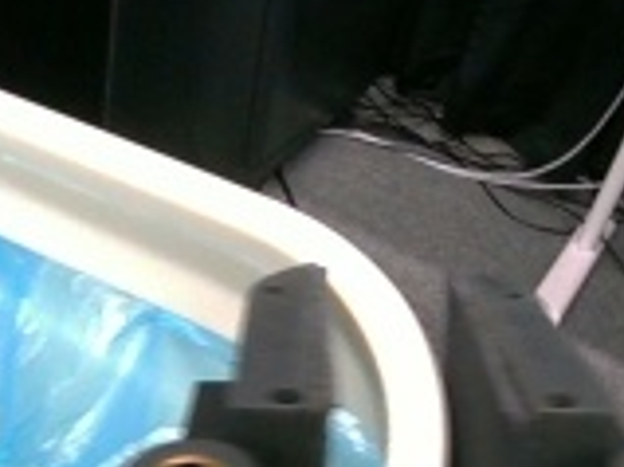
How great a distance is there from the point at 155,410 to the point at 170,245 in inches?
1.22

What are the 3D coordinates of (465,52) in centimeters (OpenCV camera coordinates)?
(35.5, -41.6, 200.3)

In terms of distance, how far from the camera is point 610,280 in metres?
1.737

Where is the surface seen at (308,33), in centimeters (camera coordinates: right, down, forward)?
(-0.7, -36.9, 160.5)

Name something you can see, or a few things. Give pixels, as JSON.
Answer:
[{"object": "ring", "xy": [76, 194]}]

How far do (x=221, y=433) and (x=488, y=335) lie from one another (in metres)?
0.032

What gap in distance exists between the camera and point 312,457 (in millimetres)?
75

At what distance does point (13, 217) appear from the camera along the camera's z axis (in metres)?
0.174

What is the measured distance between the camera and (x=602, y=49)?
1820mm

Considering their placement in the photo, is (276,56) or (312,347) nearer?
(312,347)

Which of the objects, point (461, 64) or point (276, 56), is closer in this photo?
point (276, 56)

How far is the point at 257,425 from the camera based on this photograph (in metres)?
0.075

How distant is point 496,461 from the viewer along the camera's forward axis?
0.080m

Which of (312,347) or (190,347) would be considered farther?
(190,347)

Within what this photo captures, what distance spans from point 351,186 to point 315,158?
0.124 meters

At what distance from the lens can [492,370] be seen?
8.4 cm

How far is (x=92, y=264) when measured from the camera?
0.558 feet

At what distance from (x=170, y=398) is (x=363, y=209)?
1.653m
